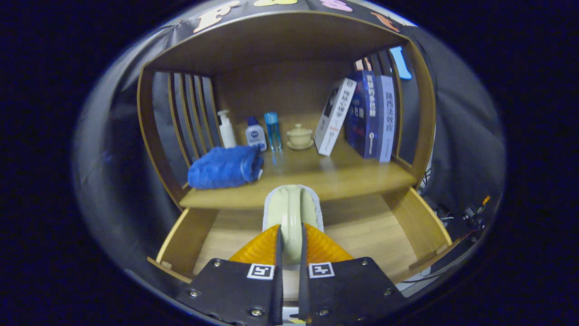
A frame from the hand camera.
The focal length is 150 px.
[request] Compute the depth of point (314, 266) in camera coordinates. Use a full sentence.
[reply] Seen from the camera, point (314, 266) lies at a depth of 6.2 cm.
[request] Compute the depth of the folded blue towel seen at (225, 166) in camera coordinates. Use a full sentence.
[reply] Seen from the camera, the folded blue towel seen at (225, 166) lies at a depth of 28.6 cm.
[request] Compute the depth of the white pump bottle seen at (227, 129) in camera coordinates. Use a full sentence.
[reply] Seen from the camera, the white pump bottle seen at (227, 129) lies at a depth of 43.7 cm.
[request] Compute the depth of the desk seen at (334, 179) in camera coordinates. Use a full sentence.
[reply] Seen from the camera, the desk seen at (334, 179) lies at a depth of 29.7 cm.
[request] Compute the depth of the saucer seen at (300, 146) in camera coordinates. Use a full sentence.
[reply] Seen from the camera, the saucer seen at (300, 146) lies at a depth of 46.0 cm.
[request] Compute the depth of the blue-capped bottle seen at (255, 133) in camera coordinates. Use a full sentence.
[reply] Seen from the camera, the blue-capped bottle seen at (255, 133) lies at a depth of 46.4 cm.
[request] What depth would a depth sensor at the camera report for point (381, 263)? Use a full sentence.
[reply] Point (381, 263) appears at a camera distance of 19.0 cm.
